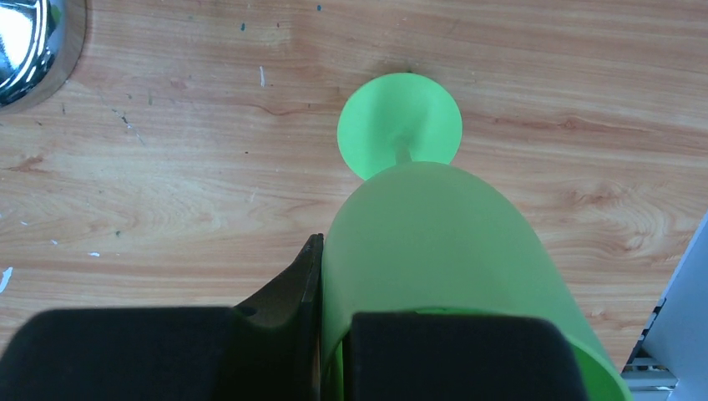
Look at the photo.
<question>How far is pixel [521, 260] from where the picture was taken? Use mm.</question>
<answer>I'd say 83 millimeters.</answer>
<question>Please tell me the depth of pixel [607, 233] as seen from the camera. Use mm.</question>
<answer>Roughly 293 millimeters.</answer>
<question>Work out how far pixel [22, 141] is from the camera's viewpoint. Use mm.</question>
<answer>I'd say 220 millimeters.</answer>
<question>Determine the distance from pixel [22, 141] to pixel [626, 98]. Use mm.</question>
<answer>About 397 millimeters.</answer>
